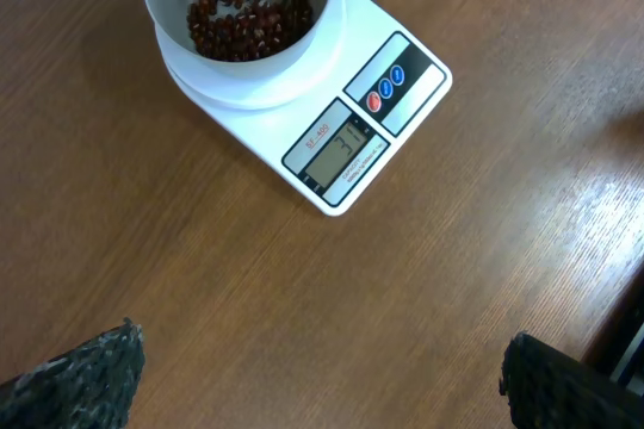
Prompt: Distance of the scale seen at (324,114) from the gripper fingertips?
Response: About 22.9 cm

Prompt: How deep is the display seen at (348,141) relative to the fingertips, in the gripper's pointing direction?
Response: About 22.2 cm

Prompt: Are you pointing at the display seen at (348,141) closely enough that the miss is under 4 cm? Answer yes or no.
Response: Yes

